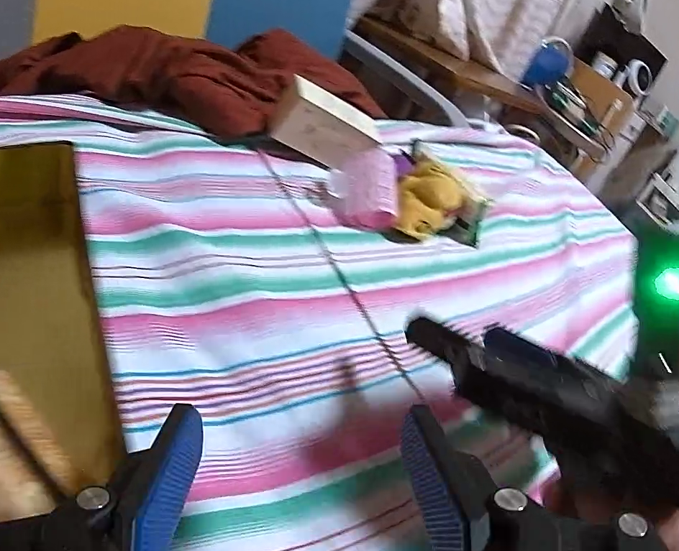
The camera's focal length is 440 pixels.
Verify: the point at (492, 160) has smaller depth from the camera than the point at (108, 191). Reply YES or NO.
NO.
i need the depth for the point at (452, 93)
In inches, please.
42.0 in.
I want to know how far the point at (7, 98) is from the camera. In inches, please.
12.2 in.
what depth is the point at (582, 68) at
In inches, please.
76.6 in.
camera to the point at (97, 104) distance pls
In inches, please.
14.2 in.
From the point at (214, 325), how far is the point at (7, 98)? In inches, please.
12.7 in.
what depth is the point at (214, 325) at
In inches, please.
9.7 in.
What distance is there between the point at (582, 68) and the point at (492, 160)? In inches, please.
76.1 in.
